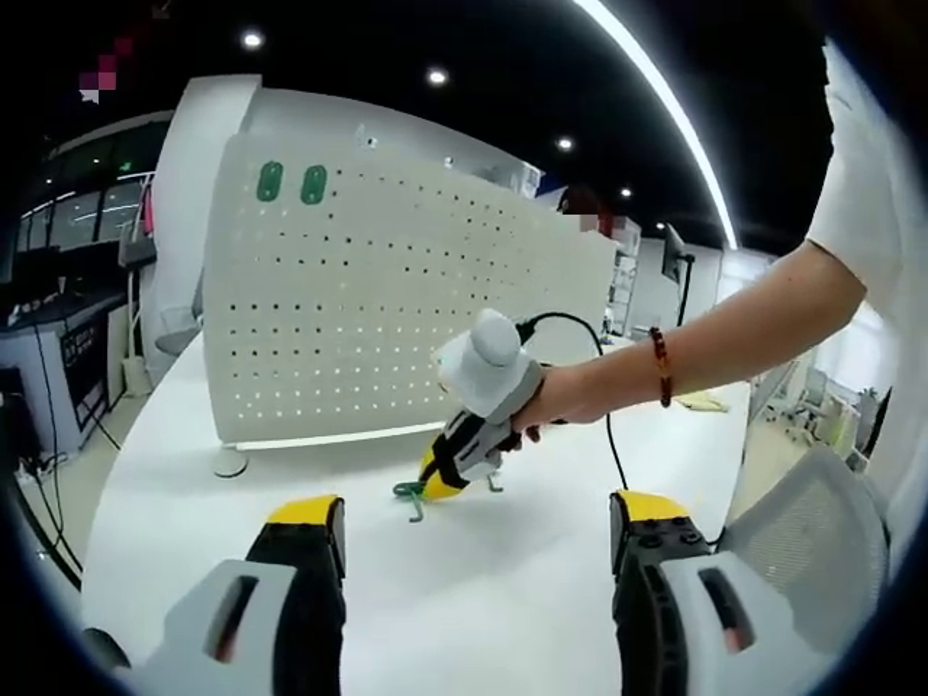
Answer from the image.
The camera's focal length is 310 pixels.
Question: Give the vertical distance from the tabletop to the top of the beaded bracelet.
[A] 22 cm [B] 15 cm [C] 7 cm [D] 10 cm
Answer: [A] 22 cm

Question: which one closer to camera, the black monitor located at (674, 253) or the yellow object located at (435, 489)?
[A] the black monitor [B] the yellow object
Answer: [B] the yellow object

